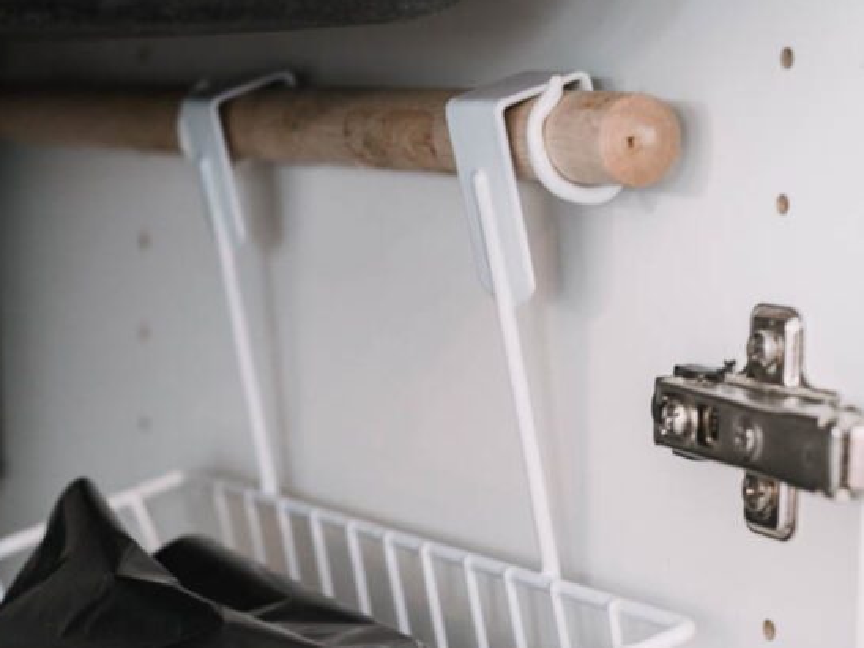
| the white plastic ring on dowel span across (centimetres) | 2.6 |
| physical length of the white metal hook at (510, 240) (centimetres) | 10.7 |
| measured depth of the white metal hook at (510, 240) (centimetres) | 60.6 |
